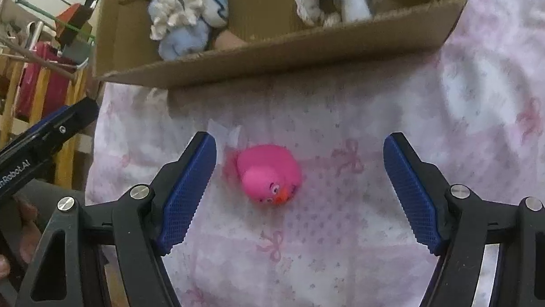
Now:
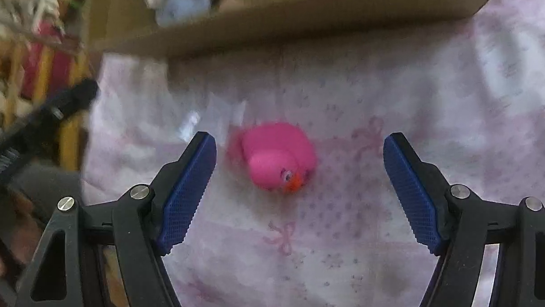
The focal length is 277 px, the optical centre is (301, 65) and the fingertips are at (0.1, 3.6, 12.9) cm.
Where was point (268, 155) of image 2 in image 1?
[260, 172]
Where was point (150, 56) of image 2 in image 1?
[153, 85]
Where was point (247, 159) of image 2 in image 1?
[241, 176]
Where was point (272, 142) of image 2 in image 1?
[263, 161]
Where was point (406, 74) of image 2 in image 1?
[377, 101]
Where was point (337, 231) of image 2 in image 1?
[321, 238]
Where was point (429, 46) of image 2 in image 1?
[398, 76]
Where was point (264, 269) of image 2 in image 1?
[256, 274]
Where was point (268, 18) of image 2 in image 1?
[257, 56]
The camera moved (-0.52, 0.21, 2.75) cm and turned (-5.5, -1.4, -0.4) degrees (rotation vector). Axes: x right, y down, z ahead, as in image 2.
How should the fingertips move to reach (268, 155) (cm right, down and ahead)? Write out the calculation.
Same point in image 1: (260, 172)
Lens distortion: too large to triangulate
Estimated depth ≈ 14.4 cm
Right of the camera ≈ -1.8 cm
Down from the camera ≈ 4.9 cm
Offset = (right, down, depth) - fingertips = (-1.8, 4.9, 14.4) - (0.1, 3.6, 12.9) = (-1.9, 1.3, 1.5) cm
If I closed now, would that point be between the fingertips? maybe
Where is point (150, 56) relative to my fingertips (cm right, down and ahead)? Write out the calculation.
Same point in image 1: (153, 85)
Lens distortion: too large to triangulate
Estimated depth ≈ 21.6 cm
Right of the camera ≈ -13.2 cm
Down from the camera ≈ -0.7 cm
Offset = (right, down, depth) - fingertips = (-13.2, -0.7, 21.6) - (0.1, 3.6, 12.9) = (-13.3, -4.3, 8.7) cm
If I closed now, would that point be between the fingertips? no
